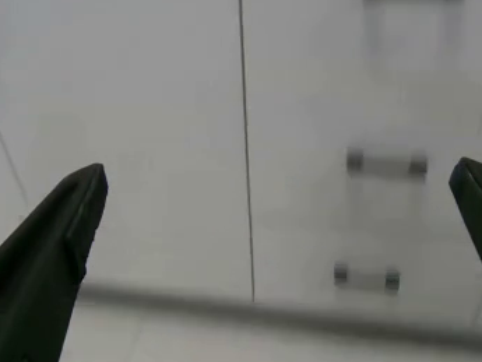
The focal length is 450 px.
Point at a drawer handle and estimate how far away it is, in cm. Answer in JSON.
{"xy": [389, 168], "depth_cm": 59.8}
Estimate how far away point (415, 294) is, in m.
0.728
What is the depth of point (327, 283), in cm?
74.6
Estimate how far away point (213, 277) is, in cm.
78.6
